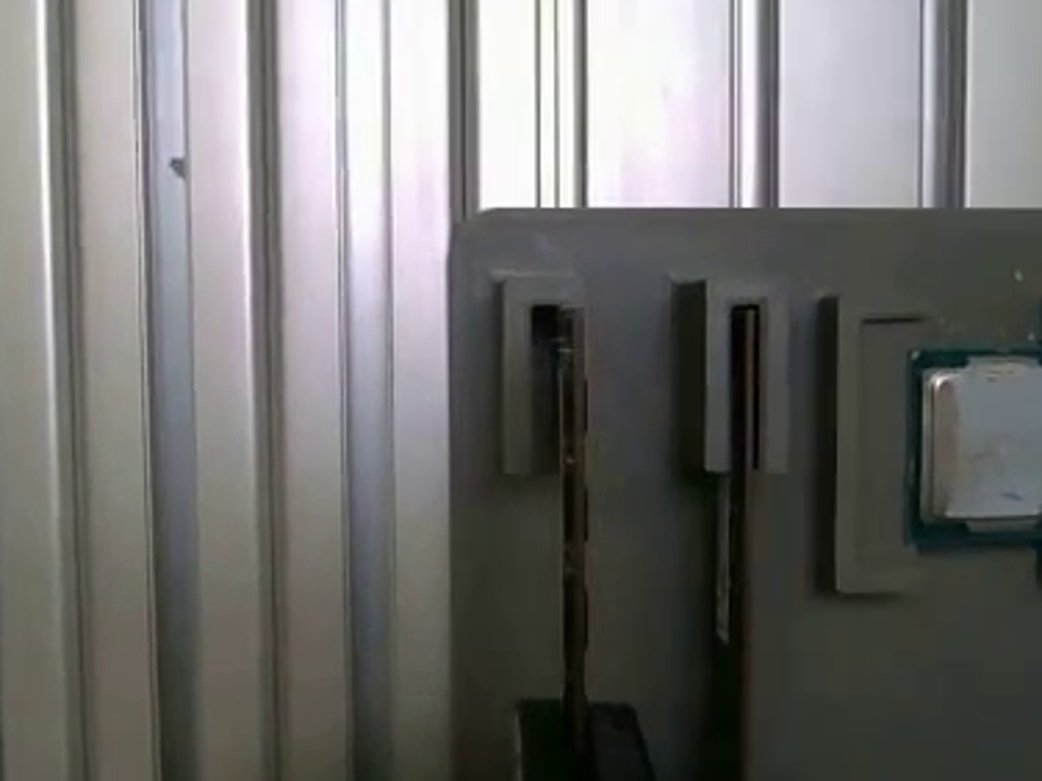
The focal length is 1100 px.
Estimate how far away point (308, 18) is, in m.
0.216
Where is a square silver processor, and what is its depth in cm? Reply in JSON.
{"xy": [1001, 466], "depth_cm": 20.7}
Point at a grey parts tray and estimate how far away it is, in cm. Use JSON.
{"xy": [1026, 696], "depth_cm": 22.1}
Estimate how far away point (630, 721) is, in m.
0.152
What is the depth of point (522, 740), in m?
0.145
